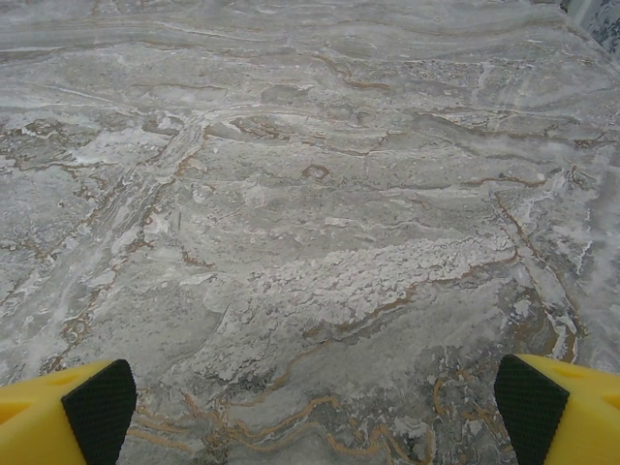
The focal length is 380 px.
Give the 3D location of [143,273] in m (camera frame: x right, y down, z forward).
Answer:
(-0.077, 0.019, 0.173)

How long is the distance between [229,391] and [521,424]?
9.9cm

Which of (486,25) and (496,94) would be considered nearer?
(496,94)

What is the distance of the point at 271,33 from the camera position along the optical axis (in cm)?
30.6

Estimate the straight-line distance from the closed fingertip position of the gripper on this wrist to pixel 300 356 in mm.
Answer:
58

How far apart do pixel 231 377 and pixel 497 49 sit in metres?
0.301

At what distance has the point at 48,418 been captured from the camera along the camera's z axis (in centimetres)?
6.5

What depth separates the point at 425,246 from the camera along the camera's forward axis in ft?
0.593

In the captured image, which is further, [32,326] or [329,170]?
[329,170]

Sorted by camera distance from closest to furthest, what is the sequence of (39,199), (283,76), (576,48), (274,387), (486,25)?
(274,387)
(39,199)
(283,76)
(576,48)
(486,25)

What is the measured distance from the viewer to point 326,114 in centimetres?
24.2

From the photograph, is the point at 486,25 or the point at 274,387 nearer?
the point at 274,387

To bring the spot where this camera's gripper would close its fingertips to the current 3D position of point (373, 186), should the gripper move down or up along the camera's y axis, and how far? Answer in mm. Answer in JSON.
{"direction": "up", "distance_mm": 60}

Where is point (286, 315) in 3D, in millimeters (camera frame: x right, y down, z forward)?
(-11, 35, 160)

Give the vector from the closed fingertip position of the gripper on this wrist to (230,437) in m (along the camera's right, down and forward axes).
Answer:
(-0.030, 0.037, 0.040)

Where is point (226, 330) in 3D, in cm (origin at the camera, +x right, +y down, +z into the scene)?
(-3.5, 4.1, 15.6)

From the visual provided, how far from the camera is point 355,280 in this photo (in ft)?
0.558

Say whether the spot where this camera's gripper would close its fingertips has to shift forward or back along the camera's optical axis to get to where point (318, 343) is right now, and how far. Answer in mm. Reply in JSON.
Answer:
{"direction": "forward", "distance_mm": 60}

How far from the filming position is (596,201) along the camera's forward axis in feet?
0.648

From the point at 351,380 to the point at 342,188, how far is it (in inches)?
3.93

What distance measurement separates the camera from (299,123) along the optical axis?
0.777ft

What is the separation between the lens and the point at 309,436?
13.3 cm

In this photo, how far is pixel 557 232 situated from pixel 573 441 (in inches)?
5.68

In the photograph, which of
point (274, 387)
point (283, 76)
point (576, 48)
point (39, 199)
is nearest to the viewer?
point (274, 387)

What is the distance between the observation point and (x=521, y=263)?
17.5 centimetres

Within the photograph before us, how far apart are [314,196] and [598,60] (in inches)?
9.95

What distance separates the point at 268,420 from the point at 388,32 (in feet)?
0.982
